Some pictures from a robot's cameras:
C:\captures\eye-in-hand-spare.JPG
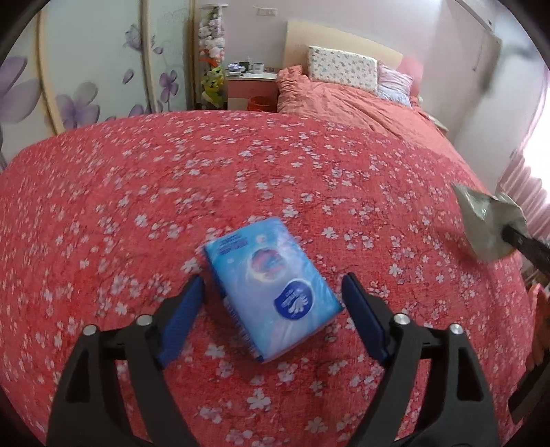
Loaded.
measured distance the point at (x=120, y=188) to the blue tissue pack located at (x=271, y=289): 16.8 centimeters
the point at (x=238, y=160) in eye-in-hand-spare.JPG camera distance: 19.7 centimeters
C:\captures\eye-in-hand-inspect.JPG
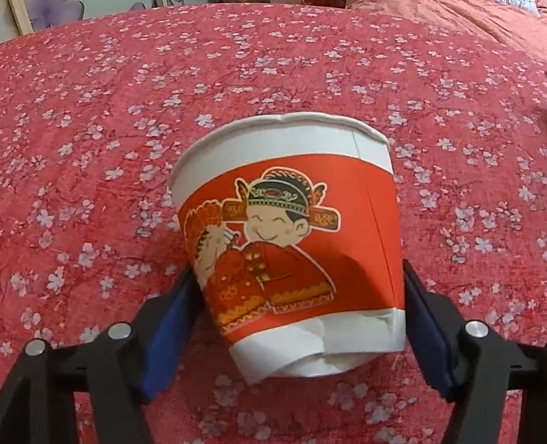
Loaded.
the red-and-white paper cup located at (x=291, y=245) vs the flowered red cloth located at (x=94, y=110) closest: the red-and-white paper cup
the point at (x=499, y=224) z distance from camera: 13.5 centimeters
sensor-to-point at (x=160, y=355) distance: 7.9 centimeters
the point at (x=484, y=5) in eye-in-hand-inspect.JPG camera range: 103.6 centimeters
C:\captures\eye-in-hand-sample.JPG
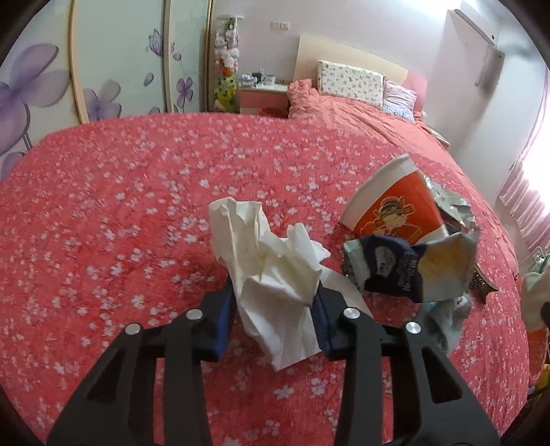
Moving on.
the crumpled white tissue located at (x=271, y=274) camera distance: 10.4 centimeters
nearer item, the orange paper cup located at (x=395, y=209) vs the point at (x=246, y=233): the point at (x=246, y=233)
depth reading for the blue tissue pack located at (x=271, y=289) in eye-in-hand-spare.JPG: 10.0 centimeters
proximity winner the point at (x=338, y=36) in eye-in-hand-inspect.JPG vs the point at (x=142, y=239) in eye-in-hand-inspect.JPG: the point at (x=142, y=239) in eye-in-hand-inspect.JPG
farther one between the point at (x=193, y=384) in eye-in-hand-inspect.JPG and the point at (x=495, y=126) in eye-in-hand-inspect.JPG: the point at (x=495, y=126) in eye-in-hand-inspect.JPG
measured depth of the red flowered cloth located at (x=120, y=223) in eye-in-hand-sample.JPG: 15.7 centimeters
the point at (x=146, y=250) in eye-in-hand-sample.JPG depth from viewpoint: 14.5 centimeters
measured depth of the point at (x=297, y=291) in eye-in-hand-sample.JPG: 10.0 centimeters
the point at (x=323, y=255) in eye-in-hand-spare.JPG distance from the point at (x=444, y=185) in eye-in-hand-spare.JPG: 25.6 centimeters
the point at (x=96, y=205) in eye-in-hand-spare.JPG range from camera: 14.4 centimeters
